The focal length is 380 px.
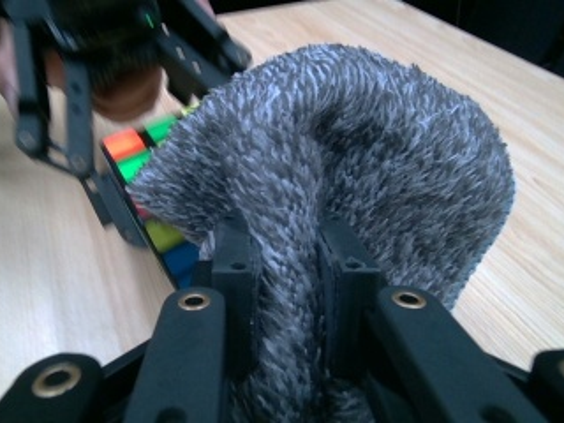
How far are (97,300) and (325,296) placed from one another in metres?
0.184

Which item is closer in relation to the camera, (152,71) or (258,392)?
(258,392)

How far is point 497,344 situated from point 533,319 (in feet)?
0.102

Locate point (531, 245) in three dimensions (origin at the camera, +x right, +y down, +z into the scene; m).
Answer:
(0.170, 0.024, 0.276)

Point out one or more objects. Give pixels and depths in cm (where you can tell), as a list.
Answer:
- cloth (351, 168): 10.4 cm
- cube (141, 154)

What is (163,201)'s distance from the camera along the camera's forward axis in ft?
0.342

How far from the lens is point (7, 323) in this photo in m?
0.204

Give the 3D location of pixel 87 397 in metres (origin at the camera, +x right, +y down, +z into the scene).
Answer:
(-0.027, 0.026, 0.051)

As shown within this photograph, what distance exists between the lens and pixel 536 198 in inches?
12.21

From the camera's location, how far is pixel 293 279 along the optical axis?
0.084 m

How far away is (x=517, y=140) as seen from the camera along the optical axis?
1.194 ft

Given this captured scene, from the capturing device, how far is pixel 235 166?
0.093 meters

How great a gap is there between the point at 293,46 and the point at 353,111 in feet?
1.347

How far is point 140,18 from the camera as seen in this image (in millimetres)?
169

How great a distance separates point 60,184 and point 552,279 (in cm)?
35.0

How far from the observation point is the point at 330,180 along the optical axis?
10.3 centimetres

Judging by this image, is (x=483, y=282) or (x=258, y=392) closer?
(x=258, y=392)

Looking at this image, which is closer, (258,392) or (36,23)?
(258,392)
